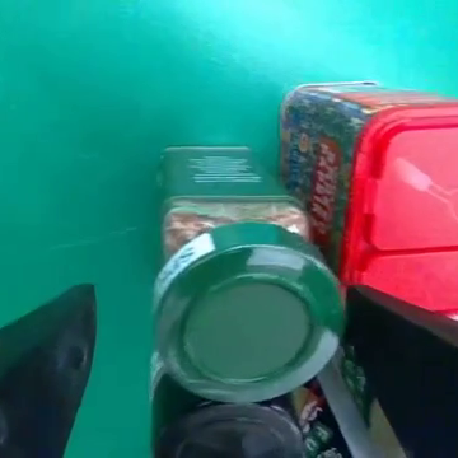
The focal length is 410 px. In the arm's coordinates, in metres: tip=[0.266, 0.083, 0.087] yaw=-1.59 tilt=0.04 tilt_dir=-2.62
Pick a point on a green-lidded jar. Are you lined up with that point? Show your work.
Green-lidded jar: at (247, 311)
Where the gripper would land: (224, 301)
Error right in the picture ≈ 0.004 m
Error up in the picture ≈ 0.006 m, after correcting for the viewing angle (in raw pixels, the point is below the landing spot)
Picture right, in the arm's axes = (cos(yaw), sin(yaw)) = (cos(-1.59), sin(-1.59)) = (-0.019, -1.000)
Picture up, in the arm's axes = (-sin(yaw), cos(yaw)) = (1.000, -0.019)
Move = error right * picture right + error up * picture up = 0.004 * (-0.019, -1.000) + 0.006 * (1.000, -0.019) = (0.006, -0.004) m
Target = tip + move = (0.266, 0.083) + (0.006, -0.004) = (0.272, 0.079) m
Distance to move = sqrt(0.006^2 + (-0.004)^2) = 0.007 m
Lined up (within 0.02 m)? 0.007 < 0.02, so yes
